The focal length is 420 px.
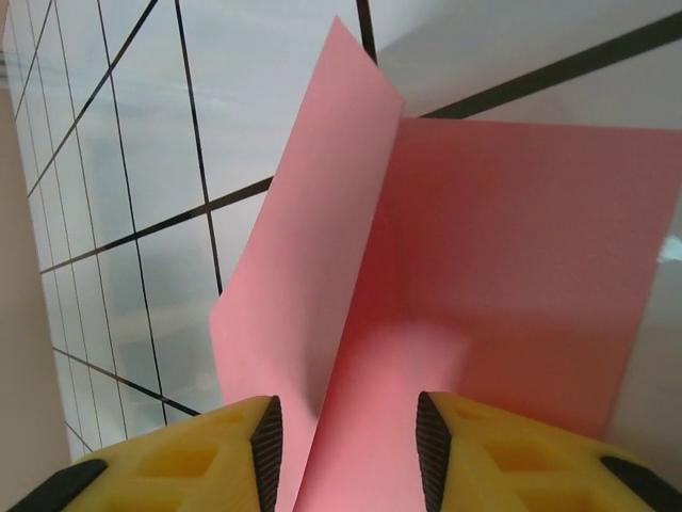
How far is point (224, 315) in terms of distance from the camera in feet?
0.588

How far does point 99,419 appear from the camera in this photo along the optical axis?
15.59 inches

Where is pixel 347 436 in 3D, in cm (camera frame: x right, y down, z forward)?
(0.2, 5.3, 12.7)

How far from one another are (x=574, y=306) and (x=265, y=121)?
10.8 cm

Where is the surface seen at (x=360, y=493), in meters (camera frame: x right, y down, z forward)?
(0.006, 0.070, 0.126)

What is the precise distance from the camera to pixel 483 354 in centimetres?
9.2

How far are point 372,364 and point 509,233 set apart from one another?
2.06 inches

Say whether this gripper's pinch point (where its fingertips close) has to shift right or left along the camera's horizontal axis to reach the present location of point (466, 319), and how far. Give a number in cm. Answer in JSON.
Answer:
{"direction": "right", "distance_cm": 2.6}

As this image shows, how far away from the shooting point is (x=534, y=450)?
69 millimetres

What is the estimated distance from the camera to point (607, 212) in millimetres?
72

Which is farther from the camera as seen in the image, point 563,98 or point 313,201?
point 313,201

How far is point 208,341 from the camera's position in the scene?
0.195 metres

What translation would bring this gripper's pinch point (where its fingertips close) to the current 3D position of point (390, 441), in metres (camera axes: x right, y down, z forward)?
(0.012, 0.015, 0.022)

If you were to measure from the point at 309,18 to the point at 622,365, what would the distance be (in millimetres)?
114

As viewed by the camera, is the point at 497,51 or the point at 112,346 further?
the point at 112,346

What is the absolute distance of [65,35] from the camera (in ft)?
1.017

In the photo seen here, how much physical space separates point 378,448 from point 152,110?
0.189 m

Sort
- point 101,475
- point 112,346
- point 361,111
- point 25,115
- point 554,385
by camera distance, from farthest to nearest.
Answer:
point 25,115 > point 112,346 > point 361,111 > point 554,385 > point 101,475

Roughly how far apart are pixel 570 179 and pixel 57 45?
403 millimetres

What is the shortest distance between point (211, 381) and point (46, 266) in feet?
1.429

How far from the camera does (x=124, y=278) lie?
28.2 cm

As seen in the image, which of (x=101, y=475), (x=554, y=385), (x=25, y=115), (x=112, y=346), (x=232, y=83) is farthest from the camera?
(x=25, y=115)

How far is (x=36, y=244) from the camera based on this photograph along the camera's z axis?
21.54 inches

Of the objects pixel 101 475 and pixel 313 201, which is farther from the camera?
pixel 313 201

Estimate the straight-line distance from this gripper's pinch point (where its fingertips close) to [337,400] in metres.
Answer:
0.036

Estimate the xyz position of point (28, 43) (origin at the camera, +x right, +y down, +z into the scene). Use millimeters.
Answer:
(-311, -216, 416)

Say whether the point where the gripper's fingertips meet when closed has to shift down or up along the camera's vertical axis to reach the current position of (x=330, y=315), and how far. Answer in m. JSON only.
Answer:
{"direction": "up", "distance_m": 0.018}
